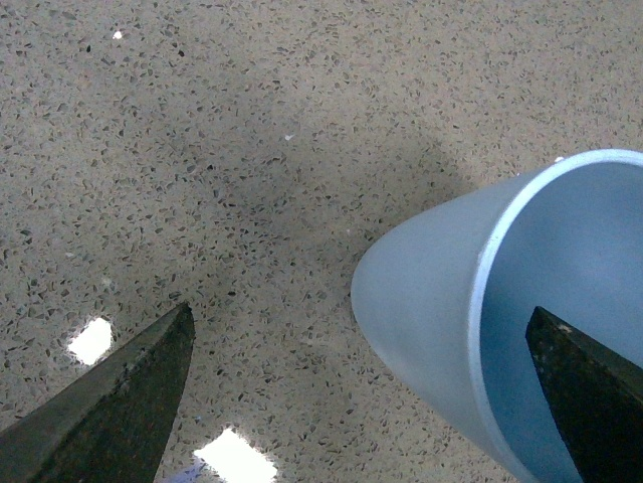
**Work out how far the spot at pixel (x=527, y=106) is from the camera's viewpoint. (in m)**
around 0.222 metres

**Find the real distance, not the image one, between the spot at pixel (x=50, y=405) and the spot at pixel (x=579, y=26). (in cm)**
around 31.1 centimetres

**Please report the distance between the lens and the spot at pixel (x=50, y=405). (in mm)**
around 66 millimetres

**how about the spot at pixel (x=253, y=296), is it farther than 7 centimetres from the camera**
yes

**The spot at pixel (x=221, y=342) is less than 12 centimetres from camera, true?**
no

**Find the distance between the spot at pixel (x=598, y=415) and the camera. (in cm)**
around 7.8 centimetres

